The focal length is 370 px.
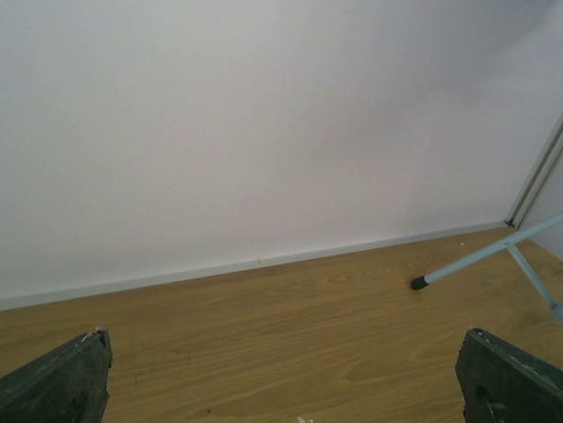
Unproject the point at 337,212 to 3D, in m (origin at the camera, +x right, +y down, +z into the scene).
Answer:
(0.100, 0.002, 0.669)

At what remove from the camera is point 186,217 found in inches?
21.91

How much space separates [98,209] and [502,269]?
27.61 inches

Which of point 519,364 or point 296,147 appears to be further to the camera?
point 296,147

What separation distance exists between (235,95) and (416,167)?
37.4cm

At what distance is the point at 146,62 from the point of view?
0.43 meters

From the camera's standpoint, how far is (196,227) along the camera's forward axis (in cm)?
57.3

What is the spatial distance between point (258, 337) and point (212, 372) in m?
0.08

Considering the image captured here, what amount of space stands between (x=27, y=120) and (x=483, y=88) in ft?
2.23

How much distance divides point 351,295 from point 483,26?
463 millimetres

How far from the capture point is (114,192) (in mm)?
494

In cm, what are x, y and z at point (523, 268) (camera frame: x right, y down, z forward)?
(35.7, 8.4, 54.3)

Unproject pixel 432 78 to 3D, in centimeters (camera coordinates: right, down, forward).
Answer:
(23.9, -21.1, 58.9)

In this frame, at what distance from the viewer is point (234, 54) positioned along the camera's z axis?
0.46 m

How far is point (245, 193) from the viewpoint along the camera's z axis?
574mm

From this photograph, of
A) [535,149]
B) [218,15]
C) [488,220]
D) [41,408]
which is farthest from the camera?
[488,220]

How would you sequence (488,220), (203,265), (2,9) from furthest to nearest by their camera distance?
(488,220) → (203,265) → (2,9)

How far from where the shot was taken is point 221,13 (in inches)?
16.84

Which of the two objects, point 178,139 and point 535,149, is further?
point 535,149

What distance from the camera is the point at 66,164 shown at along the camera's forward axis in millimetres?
452

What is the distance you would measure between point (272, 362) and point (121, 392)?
178 millimetres

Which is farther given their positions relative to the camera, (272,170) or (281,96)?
(272,170)

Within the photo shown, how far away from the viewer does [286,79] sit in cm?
50.0
